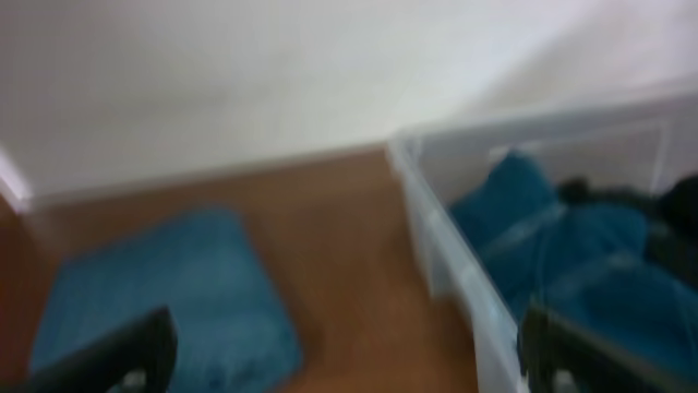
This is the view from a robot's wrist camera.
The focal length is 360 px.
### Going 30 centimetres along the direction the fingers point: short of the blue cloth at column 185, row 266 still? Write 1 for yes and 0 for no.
0

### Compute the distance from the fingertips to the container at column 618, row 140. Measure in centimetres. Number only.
38.6

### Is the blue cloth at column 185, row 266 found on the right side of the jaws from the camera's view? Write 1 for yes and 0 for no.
0

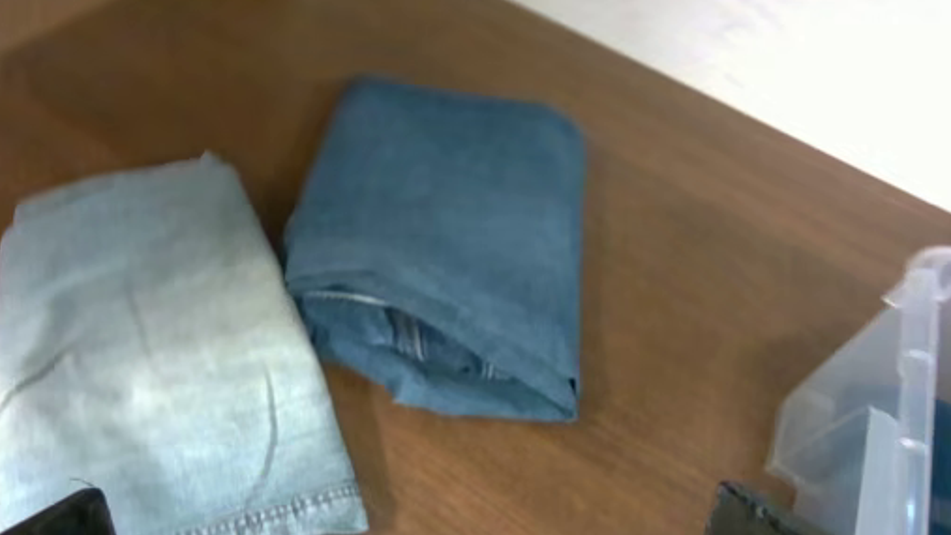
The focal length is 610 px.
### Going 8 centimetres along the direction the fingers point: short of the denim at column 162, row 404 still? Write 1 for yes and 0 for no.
1

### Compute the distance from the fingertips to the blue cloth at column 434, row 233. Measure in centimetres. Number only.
28.3

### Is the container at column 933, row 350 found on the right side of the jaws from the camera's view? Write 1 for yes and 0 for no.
1

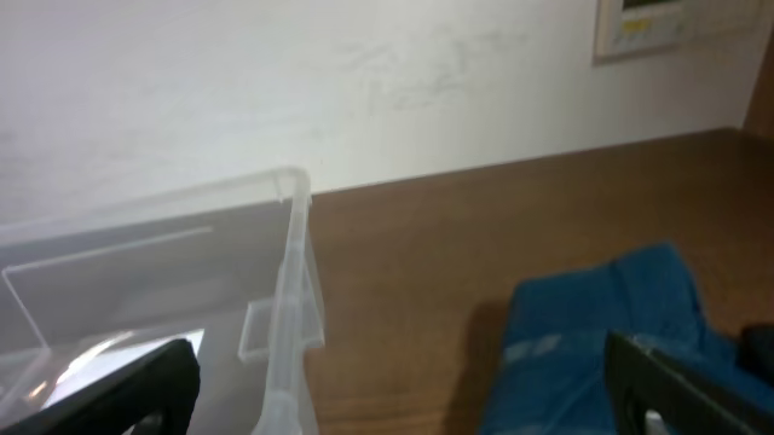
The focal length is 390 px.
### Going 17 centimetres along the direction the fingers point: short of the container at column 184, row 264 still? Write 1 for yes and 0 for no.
1

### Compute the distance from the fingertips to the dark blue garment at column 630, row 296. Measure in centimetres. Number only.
19.9

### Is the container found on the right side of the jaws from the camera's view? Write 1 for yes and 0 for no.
0

